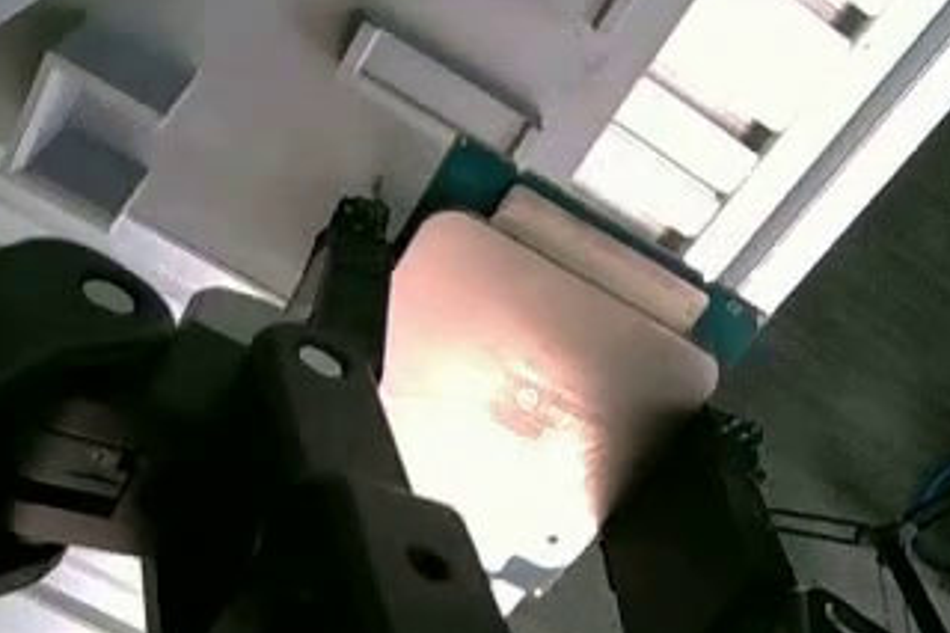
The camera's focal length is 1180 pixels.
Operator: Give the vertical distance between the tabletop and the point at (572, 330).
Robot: Relative to the tabletop, the height of the point at (572, 330) is 209 mm.
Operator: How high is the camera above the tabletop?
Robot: The camera is 337 mm above the tabletop.
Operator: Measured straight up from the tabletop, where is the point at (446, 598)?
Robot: Relative to the tabletop, the height of the point at (446, 598) is 273 mm.
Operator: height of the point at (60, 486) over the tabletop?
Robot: Measured up from the tabletop, the point at (60, 486) is at 255 mm.
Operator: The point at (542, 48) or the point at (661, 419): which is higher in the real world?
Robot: Of the point at (542, 48) and the point at (661, 419), the point at (661, 419) is higher.
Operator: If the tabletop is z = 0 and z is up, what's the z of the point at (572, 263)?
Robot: Measured up from the tabletop, the point at (572, 263) is at 208 mm.
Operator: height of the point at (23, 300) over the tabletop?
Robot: Relative to the tabletop, the height of the point at (23, 300) is 249 mm.
